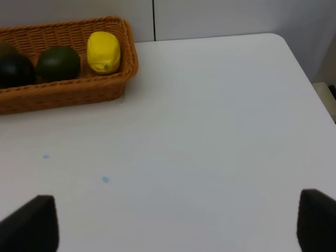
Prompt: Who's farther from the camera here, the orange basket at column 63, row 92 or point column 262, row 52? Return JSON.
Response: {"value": "point column 262, row 52"}

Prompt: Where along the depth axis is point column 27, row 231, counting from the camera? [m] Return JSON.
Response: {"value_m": 0.096}

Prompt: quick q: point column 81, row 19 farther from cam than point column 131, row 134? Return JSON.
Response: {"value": true}

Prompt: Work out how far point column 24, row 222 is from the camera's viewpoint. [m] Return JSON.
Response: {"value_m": 0.095}

